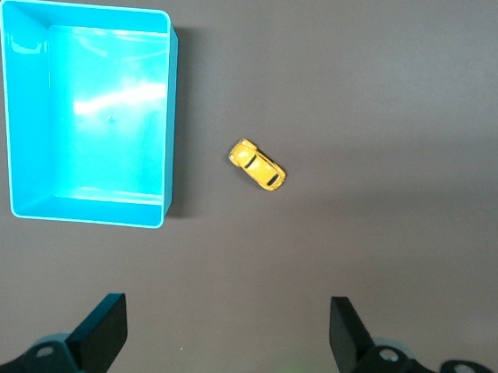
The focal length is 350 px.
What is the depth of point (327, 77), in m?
0.596
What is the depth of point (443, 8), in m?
0.575
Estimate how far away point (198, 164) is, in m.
0.627
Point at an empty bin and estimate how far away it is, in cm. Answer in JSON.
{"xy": [170, 118], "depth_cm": 55.8}
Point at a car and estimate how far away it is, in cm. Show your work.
Position in the image: (257, 164)
Edge pixels: (234, 146), (281, 184)
Size in pixels = sqrt((281 - 234)**2 + (184 - 146)**2) = 60 px
Actual size ~ 10.5 cm
Distance = focal length * actual size / size in pixels = 350 * 10.5 / 60 = 61.2 cm
